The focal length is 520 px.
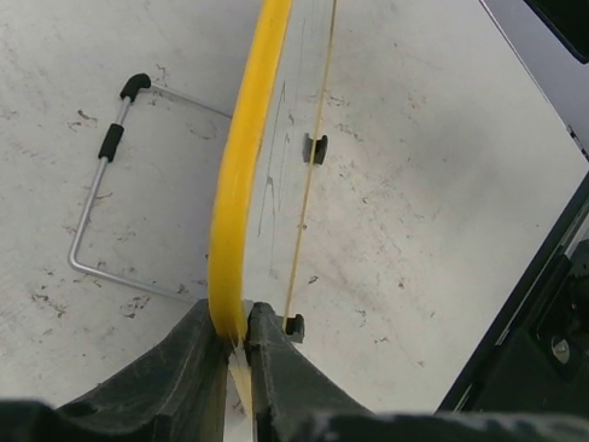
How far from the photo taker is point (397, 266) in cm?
47.4

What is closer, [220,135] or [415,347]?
[220,135]

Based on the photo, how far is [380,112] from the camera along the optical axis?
0.533 metres

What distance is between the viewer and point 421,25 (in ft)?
2.064

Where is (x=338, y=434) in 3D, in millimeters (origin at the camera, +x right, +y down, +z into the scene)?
(3, 13, 33)

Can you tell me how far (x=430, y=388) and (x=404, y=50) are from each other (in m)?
0.361

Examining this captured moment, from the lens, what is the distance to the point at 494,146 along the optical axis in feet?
2.064

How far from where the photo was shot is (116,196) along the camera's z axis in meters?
0.347

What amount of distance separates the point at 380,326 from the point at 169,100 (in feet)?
0.817

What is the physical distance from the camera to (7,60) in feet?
1.107

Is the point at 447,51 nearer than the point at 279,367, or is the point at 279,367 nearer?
the point at 279,367

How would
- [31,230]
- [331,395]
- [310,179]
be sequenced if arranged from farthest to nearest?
[310,179] > [31,230] > [331,395]

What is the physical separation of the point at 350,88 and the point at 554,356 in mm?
343

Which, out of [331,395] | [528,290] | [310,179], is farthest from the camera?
[528,290]

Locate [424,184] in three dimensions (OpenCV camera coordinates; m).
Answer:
(0.128, -0.036, 0.535)

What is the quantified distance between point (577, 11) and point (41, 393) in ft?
1.250

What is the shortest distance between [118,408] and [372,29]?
56.2 cm

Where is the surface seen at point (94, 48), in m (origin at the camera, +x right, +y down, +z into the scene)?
(-0.146, -0.125, 0.377)

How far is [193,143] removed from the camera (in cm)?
39.8

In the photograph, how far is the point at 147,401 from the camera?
7.6 cm

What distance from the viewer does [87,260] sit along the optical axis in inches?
12.64

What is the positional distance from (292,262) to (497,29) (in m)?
0.551

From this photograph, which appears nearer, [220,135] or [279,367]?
[279,367]
